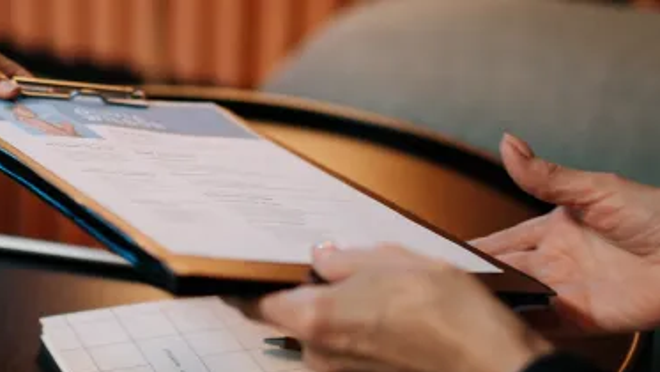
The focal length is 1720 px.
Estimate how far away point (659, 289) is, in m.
1.014
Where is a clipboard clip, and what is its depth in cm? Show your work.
Pixel: (80, 91)
Opposite edges: (13, 78), (147, 100)
Size in the image = √((147 − 13)² + (100 − 78)²) = 136 px
Physical size ≈ 8.4 cm
Depth = focal length × physical size / size in the image = 1720 × 8.4 / 136 = 106.2 cm
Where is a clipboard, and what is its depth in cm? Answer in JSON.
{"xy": [121, 232], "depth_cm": 83.0}
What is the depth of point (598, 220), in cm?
104.2
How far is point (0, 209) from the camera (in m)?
1.139
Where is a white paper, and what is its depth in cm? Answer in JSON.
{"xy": [202, 181], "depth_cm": 92.6}
